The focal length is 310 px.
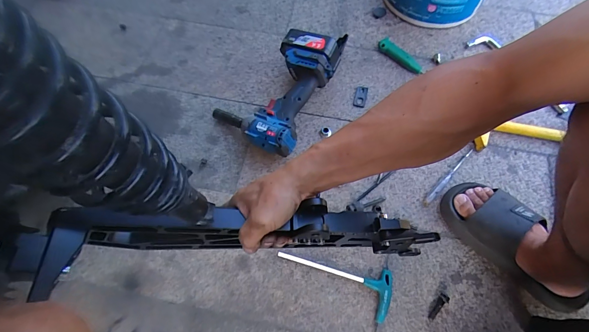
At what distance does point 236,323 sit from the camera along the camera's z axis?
0.513m

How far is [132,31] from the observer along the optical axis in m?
0.745

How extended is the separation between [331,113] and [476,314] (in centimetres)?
44.7

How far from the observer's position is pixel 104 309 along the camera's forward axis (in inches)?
20.76

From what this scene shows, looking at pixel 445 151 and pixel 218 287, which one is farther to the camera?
pixel 218 287

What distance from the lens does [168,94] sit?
680mm

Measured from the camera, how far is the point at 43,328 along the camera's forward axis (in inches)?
8.80

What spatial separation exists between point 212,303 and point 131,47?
0.589 meters

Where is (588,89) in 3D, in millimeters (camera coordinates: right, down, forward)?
(212, -55, 208)

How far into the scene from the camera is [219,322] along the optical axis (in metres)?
0.514

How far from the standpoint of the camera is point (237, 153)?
628 millimetres

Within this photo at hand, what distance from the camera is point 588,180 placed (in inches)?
10.14

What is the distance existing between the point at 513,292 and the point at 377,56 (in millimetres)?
538

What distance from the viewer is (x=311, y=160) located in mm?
331

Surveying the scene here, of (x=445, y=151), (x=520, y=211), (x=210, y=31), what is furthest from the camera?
(x=210, y=31)

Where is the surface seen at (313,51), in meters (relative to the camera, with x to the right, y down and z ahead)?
(0.038, -0.224, 0.599)

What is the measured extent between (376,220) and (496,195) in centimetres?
28.1

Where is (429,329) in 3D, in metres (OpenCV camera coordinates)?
(0.219, 0.264, 0.487)

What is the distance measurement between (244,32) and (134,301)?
23.68 inches

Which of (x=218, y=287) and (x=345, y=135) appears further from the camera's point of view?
(x=218, y=287)

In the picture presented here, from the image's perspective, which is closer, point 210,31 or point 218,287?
point 218,287

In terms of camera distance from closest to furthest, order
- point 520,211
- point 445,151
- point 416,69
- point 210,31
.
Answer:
1. point 445,151
2. point 520,211
3. point 416,69
4. point 210,31

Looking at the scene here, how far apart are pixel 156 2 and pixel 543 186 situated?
95.7cm
